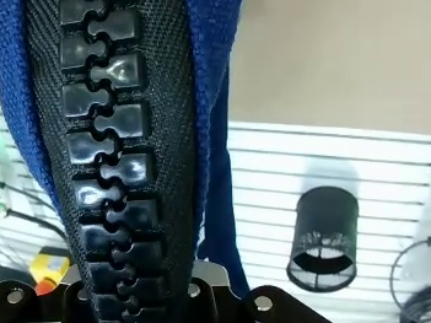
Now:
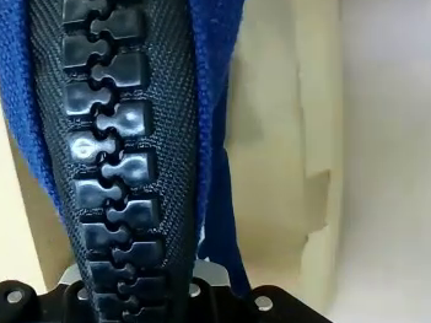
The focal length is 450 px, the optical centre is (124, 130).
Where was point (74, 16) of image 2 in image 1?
moved
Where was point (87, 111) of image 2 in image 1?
moved
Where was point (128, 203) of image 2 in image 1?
moved
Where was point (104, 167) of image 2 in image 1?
moved
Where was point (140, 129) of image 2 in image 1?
moved
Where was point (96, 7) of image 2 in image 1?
moved
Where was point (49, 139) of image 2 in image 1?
on the gripper
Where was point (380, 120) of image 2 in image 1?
out of view
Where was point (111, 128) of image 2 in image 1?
moved
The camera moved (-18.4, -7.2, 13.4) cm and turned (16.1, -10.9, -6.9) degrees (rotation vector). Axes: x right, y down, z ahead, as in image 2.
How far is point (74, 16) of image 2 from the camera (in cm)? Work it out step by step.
Same point in image 1: it moved, so can't triangulate
Depth by eye ≈ 6.9 cm
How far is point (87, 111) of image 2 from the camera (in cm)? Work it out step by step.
Same point in image 1: it moved, so can't triangulate
Depth by eye ≈ 7.2 cm
